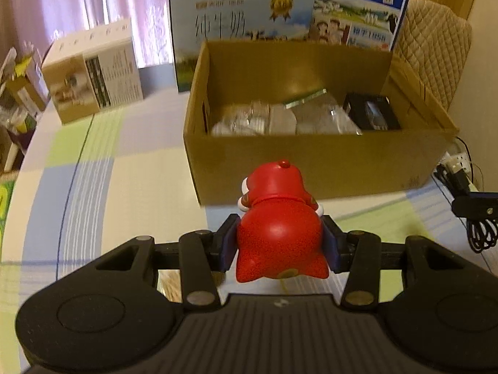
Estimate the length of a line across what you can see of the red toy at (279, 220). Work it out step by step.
Real size ~ 3.9 cm
Edges: (240, 222), (320, 218)
Size in pixels = sqrt((320 - 240)**2 + (222 - 218)**2) = 80 px
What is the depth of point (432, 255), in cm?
8.0
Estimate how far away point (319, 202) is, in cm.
36.2
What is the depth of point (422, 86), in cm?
36.7
